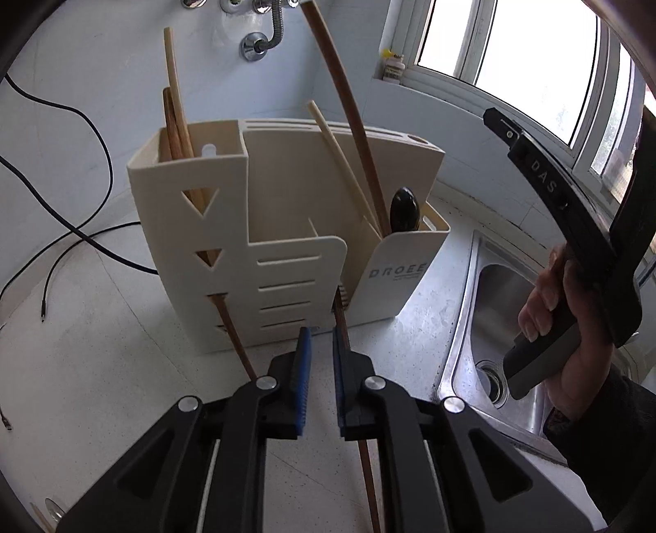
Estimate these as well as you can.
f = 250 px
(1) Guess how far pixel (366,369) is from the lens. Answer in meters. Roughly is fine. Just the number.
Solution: 0.09
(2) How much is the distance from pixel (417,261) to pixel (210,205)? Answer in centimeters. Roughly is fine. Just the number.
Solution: 16
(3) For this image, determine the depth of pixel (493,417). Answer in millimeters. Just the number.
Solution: 188
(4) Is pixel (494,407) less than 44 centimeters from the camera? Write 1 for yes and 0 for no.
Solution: 1
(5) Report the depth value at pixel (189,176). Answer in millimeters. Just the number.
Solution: 90
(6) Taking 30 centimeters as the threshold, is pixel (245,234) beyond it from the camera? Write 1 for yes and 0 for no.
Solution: 0
